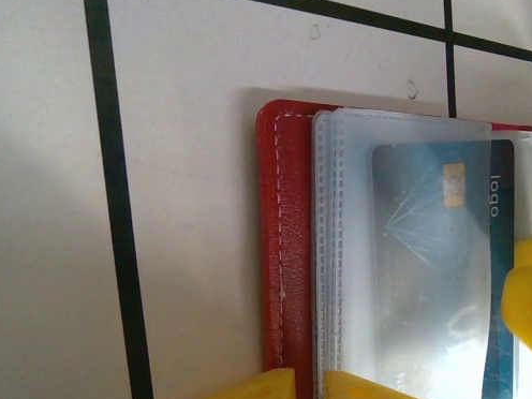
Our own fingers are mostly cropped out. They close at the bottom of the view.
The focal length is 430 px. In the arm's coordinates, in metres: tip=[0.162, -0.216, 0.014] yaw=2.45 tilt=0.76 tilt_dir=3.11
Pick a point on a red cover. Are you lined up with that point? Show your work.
Red cover: pixel (285, 120)
Spot straight below the gripper: (305, 389)
Error right in the picture ≈ -0.006 m
Error up in the picture ≈ 0.059 m
Picture right, in the arm's axes = (cos(yaw), sin(yaw)) = (cos(2.45), sin(2.45)) = (-0.770, 0.638)
Picture up, in the arm's axes = (-sin(yaw), cos(yaw)) = (-0.638, -0.770)
Move = error right × picture right + error up × picture up = -0.006 × (-0.770, 0.638) + 0.059 × (-0.638, -0.770) = (-0.033, -0.049) m
Goal = tip + move = (0.162, -0.216) + (-0.033, -0.049) = (0.129, -0.265) m
Length of the move = √((-0.033)² + (-0.049)²) = 0.059 m
Lined up (within 0.02 m)? 0.059 ≥ 0.02, so no
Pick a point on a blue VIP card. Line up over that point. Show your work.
Blue VIP card: pixel (498, 383)
Spot straight below the gripper: (305, 389)
Error right in the picture ≈ 0.064 m
Error up in the picture ≈ -0.010 m
Picture right, in the arm's axes = (cos(yaw), sin(yaw)) = (cos(2.45), sin(2.45)) = (-0.770, 0.638)
Picture up, in the arm's axes = (-sin(yaw), cos(yaw)) = (-0.638, -0.770)
Move = error right × picture right + error up × picture up = 0.064 × (-0.770, 0.638) + (-0.010) × (-0.638, -0.770) = (-0.043, 0.049) m
Goal = tip + move = (0.162, -0.216) + (-0.043, 0.049) = (0.119, -0.167) m
Length of the move = √((-0.043)² + 0.049²) = 0.065 m
Lined up to begin with (within 0.02 m)? 0.065 ≥ 0.02, so no
